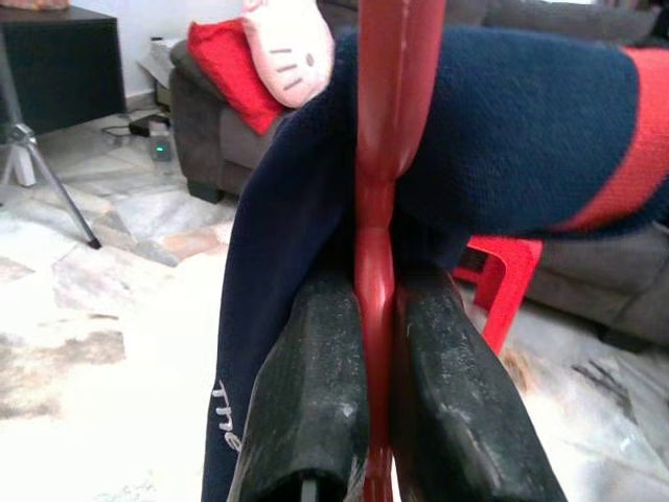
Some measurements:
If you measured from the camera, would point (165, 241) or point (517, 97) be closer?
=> Of point (165, 241) and point (517, 97), nearest the camera position is point (517, 97).
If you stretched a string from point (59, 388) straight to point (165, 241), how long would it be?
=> As the crow flies, point (59, 388) to point (165, 241) is 50.0 centimetres.
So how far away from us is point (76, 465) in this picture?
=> In this image, the depth of point (76, 465) is roughly 76.4 centimetres.
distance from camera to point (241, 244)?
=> The estimated depth of point (241, 244) from the camera is 9.0 centimetres.
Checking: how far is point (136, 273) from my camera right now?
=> The z-distance from the camera to point (136, 273) is 112.0 centimetres.
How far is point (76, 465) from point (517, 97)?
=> The 3D distance between point (76, 465) and point (517, 97) comes to 95.4 centimetres.
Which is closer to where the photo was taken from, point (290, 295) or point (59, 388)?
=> Of the two, point (290, 295) and point (59, 388), the one nearest the camera is point (290, 295).
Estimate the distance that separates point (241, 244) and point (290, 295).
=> The real-world distance between point (241, 244) and point (290, 295) is approximately 1.5 centimetres.
